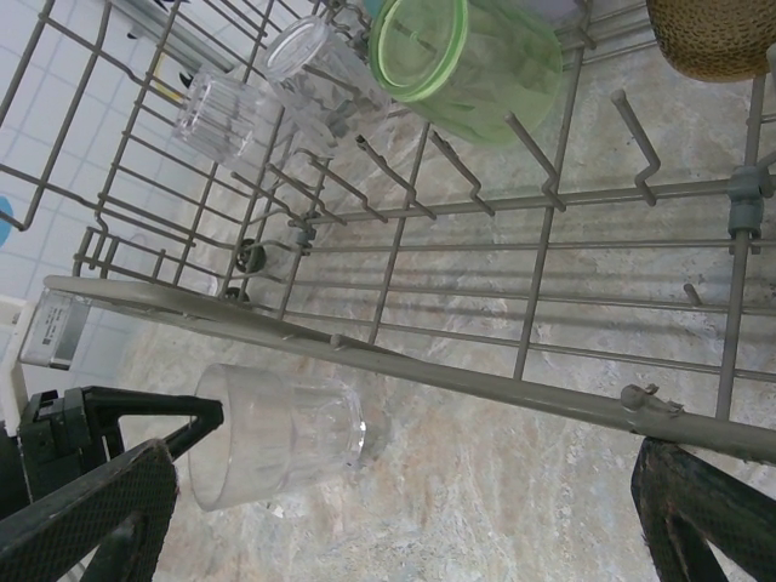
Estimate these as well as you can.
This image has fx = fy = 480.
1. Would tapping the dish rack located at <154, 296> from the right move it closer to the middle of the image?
no
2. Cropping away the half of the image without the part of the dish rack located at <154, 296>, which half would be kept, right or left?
left
